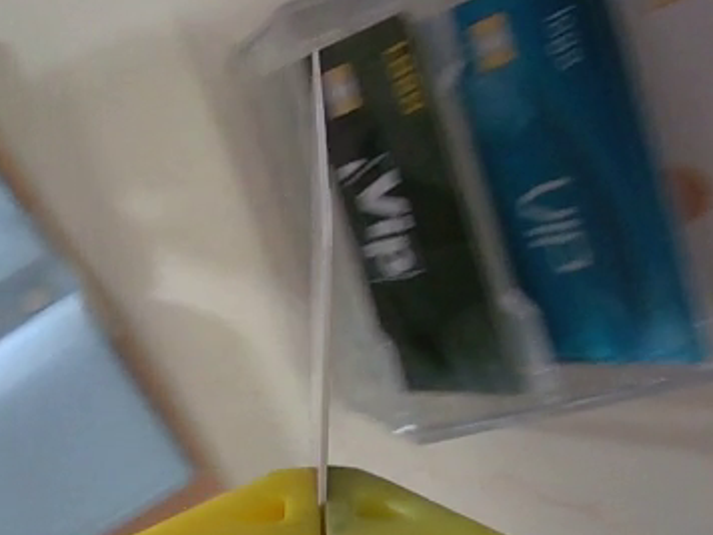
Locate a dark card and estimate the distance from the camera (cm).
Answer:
[397,219], 18.6 cm

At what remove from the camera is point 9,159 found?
0.214 metres

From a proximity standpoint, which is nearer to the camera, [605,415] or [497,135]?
[497,135]

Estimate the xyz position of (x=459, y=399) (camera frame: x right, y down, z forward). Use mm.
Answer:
(25, 32, 196)

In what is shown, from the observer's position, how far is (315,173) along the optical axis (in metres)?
0.212

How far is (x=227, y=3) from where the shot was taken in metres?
0.209

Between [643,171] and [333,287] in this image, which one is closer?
[643,171]

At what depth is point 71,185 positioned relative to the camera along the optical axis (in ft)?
0.707

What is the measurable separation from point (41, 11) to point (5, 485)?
0.132 m

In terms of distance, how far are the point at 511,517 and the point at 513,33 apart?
0.138 meters

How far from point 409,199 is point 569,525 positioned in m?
0.113

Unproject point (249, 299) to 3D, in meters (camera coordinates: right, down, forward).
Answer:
(-0.030, 0.009, 0.221)

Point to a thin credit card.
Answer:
(321,291)

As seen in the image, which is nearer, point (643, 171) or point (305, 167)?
point (643, 171)

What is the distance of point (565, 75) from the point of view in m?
0.163

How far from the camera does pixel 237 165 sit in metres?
0.215

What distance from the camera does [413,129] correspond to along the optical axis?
0.175 m

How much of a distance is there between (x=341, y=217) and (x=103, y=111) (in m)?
0.074

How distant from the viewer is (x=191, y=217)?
217mm

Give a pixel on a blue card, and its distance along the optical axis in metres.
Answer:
[567, 191], 0.170 metres
